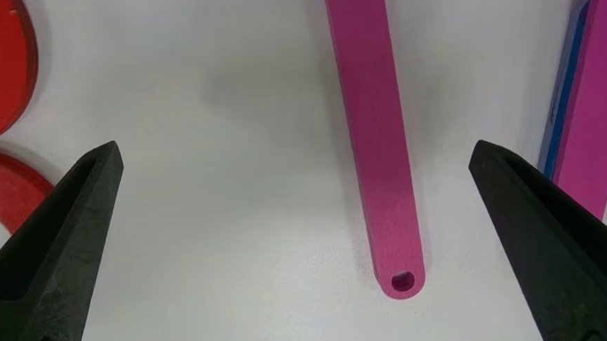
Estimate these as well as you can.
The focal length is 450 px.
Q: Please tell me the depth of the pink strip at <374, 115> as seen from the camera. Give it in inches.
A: 6.1 inches.
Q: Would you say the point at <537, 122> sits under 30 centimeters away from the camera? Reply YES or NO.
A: YES
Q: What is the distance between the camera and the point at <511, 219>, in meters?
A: Roughly 0.106 meters from the viewpoint.
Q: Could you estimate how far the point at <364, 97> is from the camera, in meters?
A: The point at <364, 97> sits about 0.153 meters away.
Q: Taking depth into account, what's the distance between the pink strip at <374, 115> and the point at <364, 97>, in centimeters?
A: Close to 0.7 centimeters.
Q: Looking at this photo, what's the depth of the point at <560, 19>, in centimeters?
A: Looks like 15.9 centimeters.
